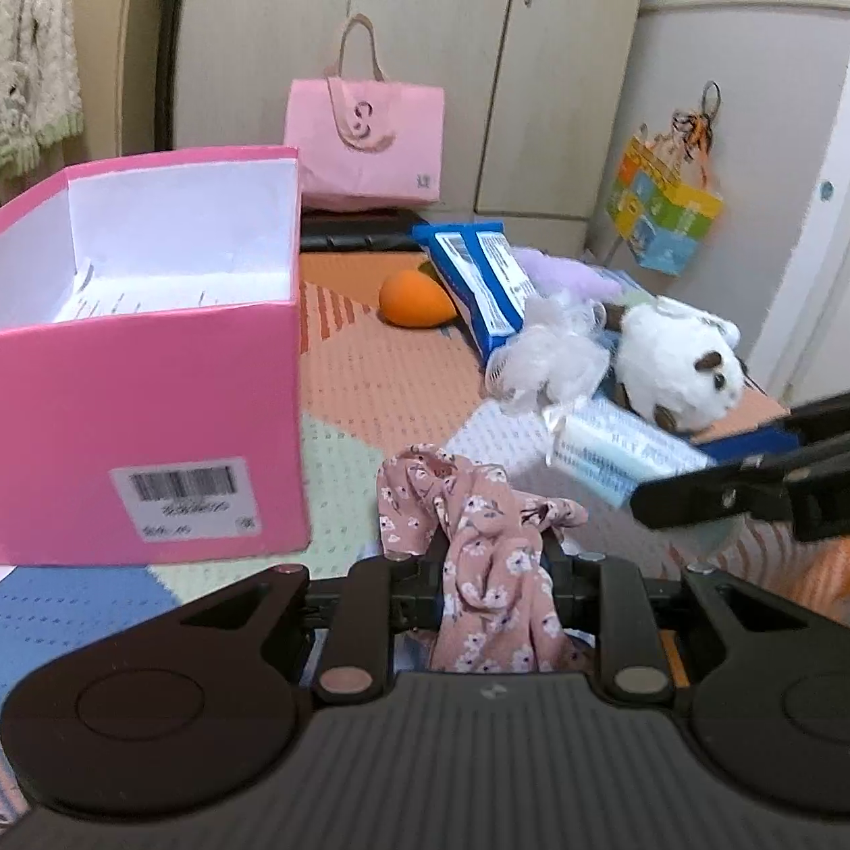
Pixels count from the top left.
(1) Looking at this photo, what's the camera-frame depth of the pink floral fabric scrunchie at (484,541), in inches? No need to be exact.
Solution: 5
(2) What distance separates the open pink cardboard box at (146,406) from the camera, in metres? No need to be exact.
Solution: 0.12
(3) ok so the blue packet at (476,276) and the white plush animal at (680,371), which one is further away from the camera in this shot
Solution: blue packet
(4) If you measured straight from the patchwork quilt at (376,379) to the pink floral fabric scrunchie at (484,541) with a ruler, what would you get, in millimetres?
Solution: 198
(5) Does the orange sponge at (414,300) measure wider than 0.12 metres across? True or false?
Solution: False.
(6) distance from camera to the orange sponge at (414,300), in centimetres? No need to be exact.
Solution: 33
